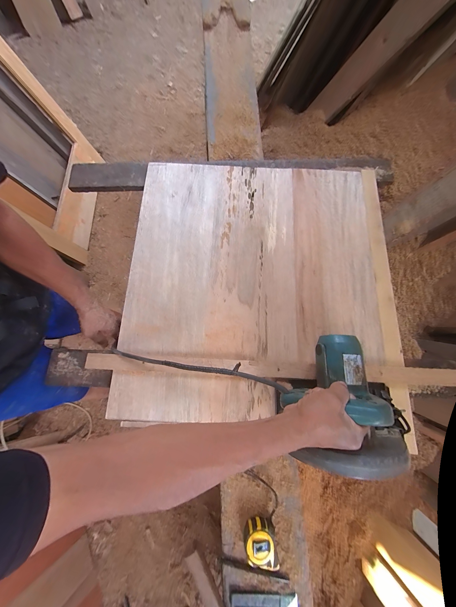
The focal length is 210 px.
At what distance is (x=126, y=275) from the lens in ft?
4.147

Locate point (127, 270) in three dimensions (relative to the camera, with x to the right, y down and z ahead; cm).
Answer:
(-61.3, -20.0, 127.1)

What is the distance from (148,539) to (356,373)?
3.978ft

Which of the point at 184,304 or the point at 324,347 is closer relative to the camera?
the point at 324,347

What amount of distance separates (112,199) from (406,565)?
2.088 metres

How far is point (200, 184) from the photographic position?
58.4cm

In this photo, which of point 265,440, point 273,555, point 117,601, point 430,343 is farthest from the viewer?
point 117,601

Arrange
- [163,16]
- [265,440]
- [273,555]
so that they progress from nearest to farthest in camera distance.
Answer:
[265,440], [273,555], [163,16]

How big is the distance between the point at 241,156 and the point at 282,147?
83.7 centimetres

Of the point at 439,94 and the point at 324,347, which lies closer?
the point at 324,347

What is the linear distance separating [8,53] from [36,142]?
0.308 metres

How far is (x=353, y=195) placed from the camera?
57.7cm

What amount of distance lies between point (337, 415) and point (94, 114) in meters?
2.326

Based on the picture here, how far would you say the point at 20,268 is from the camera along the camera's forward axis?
0.394 m

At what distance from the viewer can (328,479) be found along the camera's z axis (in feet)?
2.686

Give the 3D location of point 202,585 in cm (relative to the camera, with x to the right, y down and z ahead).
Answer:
(-4.7, 53.0, 39.2)

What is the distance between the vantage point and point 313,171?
60.2cm

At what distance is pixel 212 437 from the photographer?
26.6 centimetres

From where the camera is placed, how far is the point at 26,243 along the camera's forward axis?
1.190 ft

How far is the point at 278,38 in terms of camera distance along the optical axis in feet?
5.212

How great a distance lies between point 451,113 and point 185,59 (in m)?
1.889

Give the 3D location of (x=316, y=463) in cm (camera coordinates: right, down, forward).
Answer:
(13.2, 23.9, 31.1)

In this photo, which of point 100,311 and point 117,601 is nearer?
point 100,311
